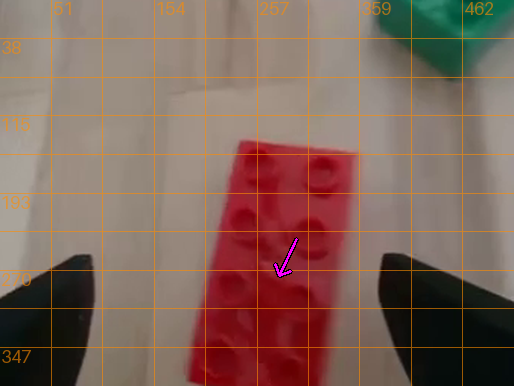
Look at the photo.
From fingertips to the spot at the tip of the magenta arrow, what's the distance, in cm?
Distance from the fingertips to the spot at the tip of the magenta arrow: 1.1 cm.

